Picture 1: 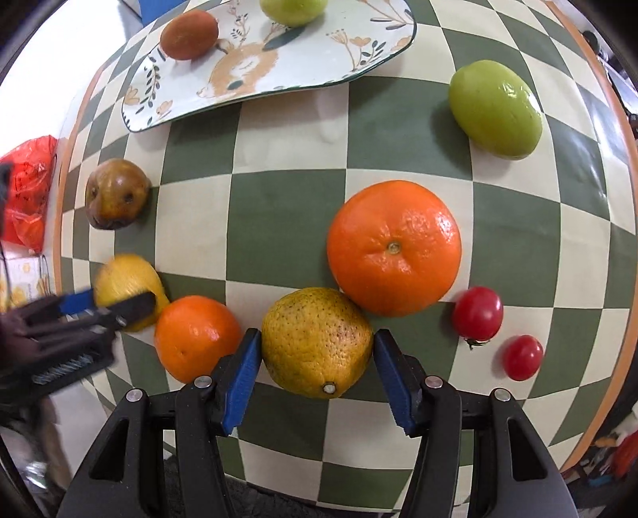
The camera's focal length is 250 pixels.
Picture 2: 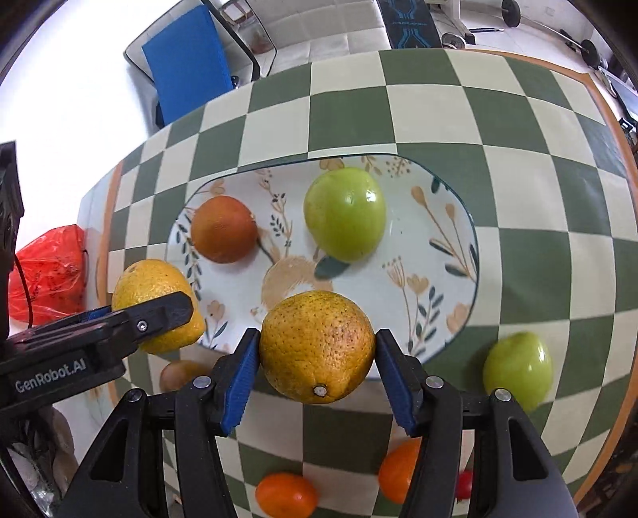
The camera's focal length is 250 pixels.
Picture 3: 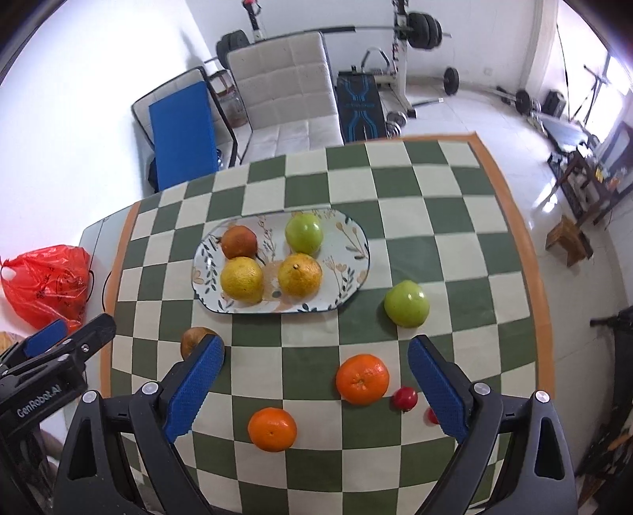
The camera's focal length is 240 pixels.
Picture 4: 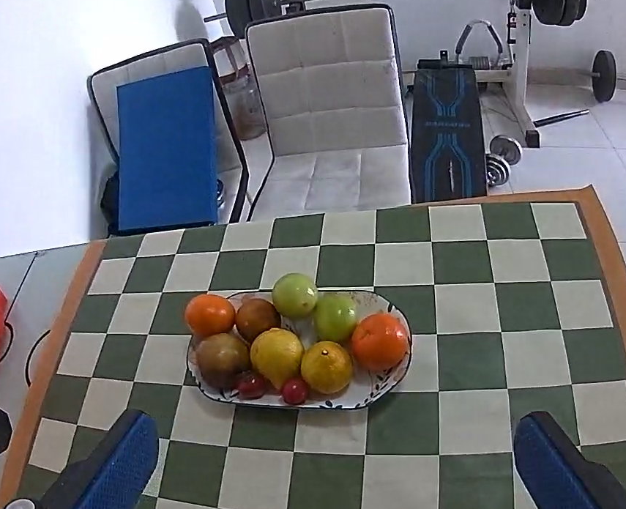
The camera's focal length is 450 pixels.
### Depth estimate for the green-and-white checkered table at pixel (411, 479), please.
0.413 m.

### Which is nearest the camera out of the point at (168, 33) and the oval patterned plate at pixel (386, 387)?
The oval patterned plate at pixel (386, 387).

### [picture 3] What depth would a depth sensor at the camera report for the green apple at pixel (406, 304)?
0.273 m.

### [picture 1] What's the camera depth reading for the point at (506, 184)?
0.117 m.

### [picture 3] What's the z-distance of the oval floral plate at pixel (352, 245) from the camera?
0.342 m.

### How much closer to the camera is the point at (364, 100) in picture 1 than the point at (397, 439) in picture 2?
0.029 m.

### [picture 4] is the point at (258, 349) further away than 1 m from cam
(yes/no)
No.

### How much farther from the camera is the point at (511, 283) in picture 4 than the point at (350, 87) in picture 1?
0.408 m.

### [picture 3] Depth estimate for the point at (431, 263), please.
0.327 m.

